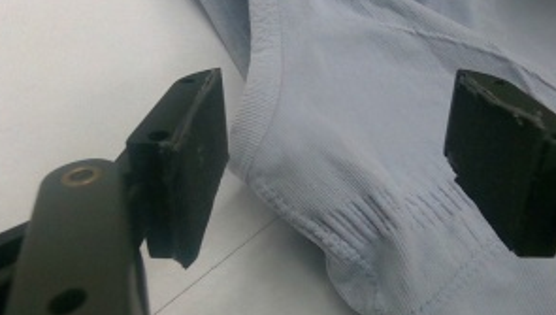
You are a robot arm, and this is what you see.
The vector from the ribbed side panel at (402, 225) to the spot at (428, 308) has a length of 0.033 m.
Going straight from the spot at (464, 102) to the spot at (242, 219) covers 0.109 m.
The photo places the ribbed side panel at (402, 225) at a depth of 0.164 m.
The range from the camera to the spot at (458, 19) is 0.268 m.
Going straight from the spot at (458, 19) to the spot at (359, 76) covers 0.108 m.
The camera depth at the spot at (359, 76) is 0.217 m.
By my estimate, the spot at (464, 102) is 0.100 m from the camera.
